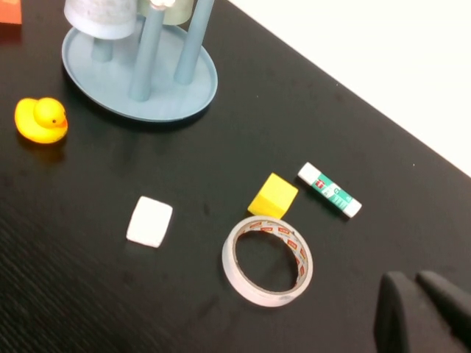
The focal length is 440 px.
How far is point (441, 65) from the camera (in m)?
0.627
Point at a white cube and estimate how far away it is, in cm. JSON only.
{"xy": [149, 222], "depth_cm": 42.3}
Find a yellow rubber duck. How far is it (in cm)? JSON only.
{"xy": [41, 120], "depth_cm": 44.4}
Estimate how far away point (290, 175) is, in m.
0.552
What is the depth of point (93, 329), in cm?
37.4
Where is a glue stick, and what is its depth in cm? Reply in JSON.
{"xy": [330, 190], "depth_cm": 53.7}
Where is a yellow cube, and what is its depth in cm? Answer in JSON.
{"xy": [272, 197], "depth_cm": 47.3}
